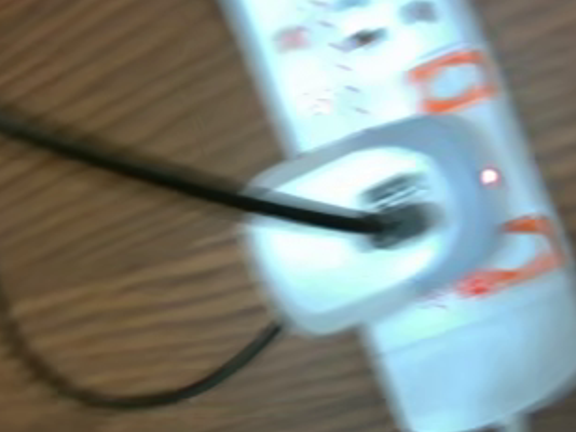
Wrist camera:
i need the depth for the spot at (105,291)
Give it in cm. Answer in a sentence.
The z-distance from the camera to the spot at (105,291) is 25.5 centimeters.
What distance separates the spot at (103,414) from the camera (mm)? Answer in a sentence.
Seen from the camera, the spot at (103,414) lies at a depth of 259 millimeters.
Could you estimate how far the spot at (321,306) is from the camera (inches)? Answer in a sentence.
The range from the camera to the spot at (321,306) is 6.4 inches.
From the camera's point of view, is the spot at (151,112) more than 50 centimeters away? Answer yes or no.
no
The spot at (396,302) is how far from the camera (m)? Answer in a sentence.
Seen from the camera, the spot at (396,302) lies at a depth of 0.161 meters.
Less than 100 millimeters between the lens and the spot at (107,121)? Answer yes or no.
no
